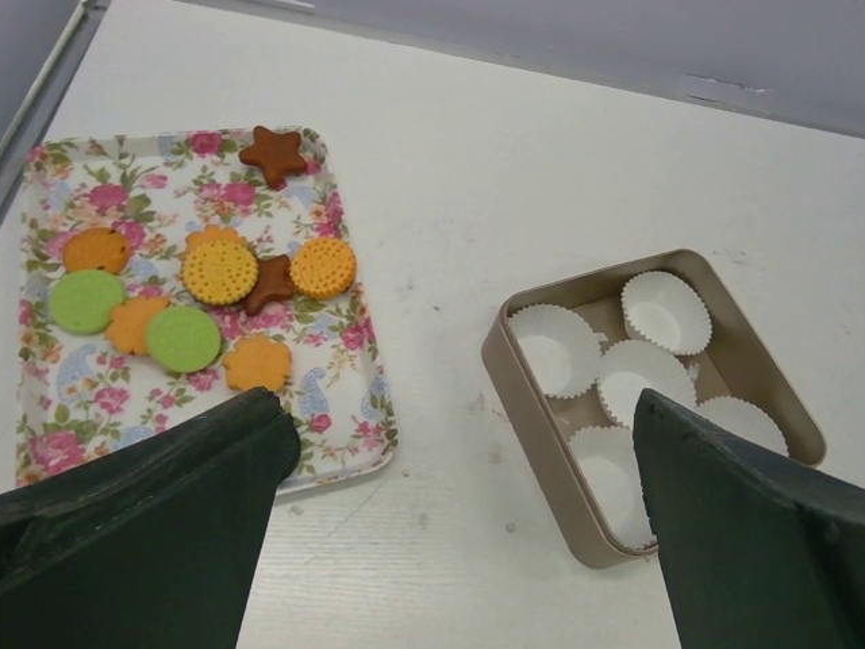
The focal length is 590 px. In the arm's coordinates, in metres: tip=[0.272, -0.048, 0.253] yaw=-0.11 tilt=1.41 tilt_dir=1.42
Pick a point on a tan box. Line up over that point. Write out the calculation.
Tan box: at (741, 372)
Spot straight below the gripper: (375, 554)
Offset right in the picture ≈ 0.266 m
Offset up in the picture ≈ 0.140 m
Picture right, in the arm's axes = (cos(yaw), sin(yaw)) = (cos(-0.11), sin(-0.11)) = (0.994, -0.110)
Picture up, in the arm's axes = (-sin(yaw), cos(yaw)) = (0.110, 0.994)
Move = offset right * picture right + offset up * picture up = 0.266 * (0.994, -0.110) + 0.140 * (0.110, 0.994) = (0.280, 0.110) m
Target = tip + move = (0.272, -0.048) + (0.280, 0.110) = (0.552, 0.062) m
Distance to move = sqrt(0.280^2 + 0.110^2) = 0.301 m
Lined up before moving (within 0.02 m)? 0.301 >= 0.02, so no
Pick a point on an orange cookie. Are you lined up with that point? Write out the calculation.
Orange cookie: at (133, 314)
Spot straight below the gripper: (375, 554)
Offset right in the picture ≈ -0.170 m
Offset up in the picture ≈ 0.136 m
Picture right, in the arm's axes = (cos(yaw), sin(yaw)) = (cos(-0.11), sin(-0.11)) = (0.994, -0.110)
Picture up, in the arm's axes = (-sin(yaw), cos(yaw)) = (0.110, 0.994)
Move = offset right * picture right + offset up * picture up = -0.170 * (0.994, -0.110) + 0.136 * (0.110, 0.994) = (-0.154, 0.154) m
Target = tip + move = (0.272, -0.048) + (-0.154, 0.154) = (0.118, 0.106) m
Distance to move = sqrt((-0.154)^2 + 0.154^2) = 0.218 m
Lined up (within 0.02 m)? 0.218 >= 0.02, so no
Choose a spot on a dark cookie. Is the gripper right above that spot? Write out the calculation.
Dark cookie: at (272, 154)
Spot straight below the gripper: (375, 554)
Offset right in the picture ≈ -0.109 m
Offset up in the picture ≈ 0.289 m
Picture right, in the arm's axes = (cos(yaw), sin(yaw)) = (cos(-0.11), sin(-0.11)) = (0.994, -0.110)
Picture up, in the arm's axes = (-sin(yaw), cos(yaw)) = (0.110, 0.994)
Move = offset right * picture right + offset up * picture up = -0.109 * (0.994, -0.110) + 0.289 * (0.110, 0.994) = (-0.077, 0.299) m
Target = tip + move = (0.272, -0.048) + (-0.077, 0.299) = (0.195, 0.251) m
Distance to move = sqrt((-0.077)^2 + 0.299^2) = 0.309 m
Lined up (within 0.02 m)? 0.309 >= 0.02, so no
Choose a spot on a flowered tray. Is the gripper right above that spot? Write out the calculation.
Flowered tray: at (160, 185)
Spot straight below the gripper: (375, 554)
Offset right in the picture ≈ -0.187 m
Offset up in the picture ≈ 0.256 m
Picture right, in the arm's axes = (cos(yaw), sin(yaw)) = (cos(-0.11), sin(-0.11)) = (0.994, -0.110)
Picture up, in the arm's axes = (-sin(yaw), cos(yaw)) = (0.110, 0.994)
Move = offset right * picture right + offset up * picture up = -0.187 * (0.994, -0.110) + 0.256 * (0.110, 0.994) = (-0.158, 0.275) m
Target = tip + move = (0.272, -0.048) + (-0.158, 0.275) = (0.114, 0.227) m
Distance to move = sqrt((-0.158)^2 + 0.275^2) = 0.317 m
Lined up (within 0.02 m)? 0.317 >= 0.02, so no
